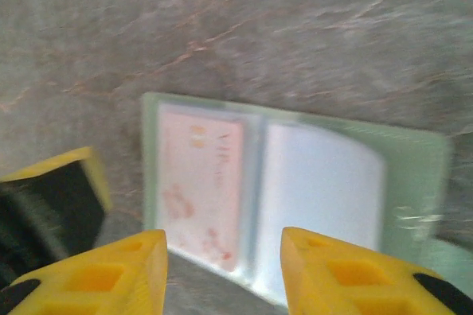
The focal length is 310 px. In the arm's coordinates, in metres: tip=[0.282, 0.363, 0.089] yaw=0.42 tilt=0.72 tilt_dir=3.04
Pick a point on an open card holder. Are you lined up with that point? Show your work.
Open card holder: pixel (426, 191)
Going straight down, the gripper lands at: (304, 188)
Offset right in the image ~ 0.046 m
Offset up in the image ~ 0.006 m
Image right, in the arm's axes = (cos(yaw), sin(yaw)) = (cos(0.42), sin(0.42)) = (0.913, 0.408)
Image up, in the arm's axes = (-sin(yaw), cos(yaw)) = (-0.408, 0.913)
Move = offset right * image right + offset up * image up = 0.046 * (0.913, 0.408) + 0.006 * (-0.408, 0.913) = (0.040, 0.024) m
Goal = tip + move = (0.282, 0.363) + (0.040, 0.024) = (0.322, 0.387) m
Length of the move = sqrt(0.040**2 + 0.024**2) = 0.047 m
Lined up (within 0.02 m)? 0.047 >= 0.02, so no
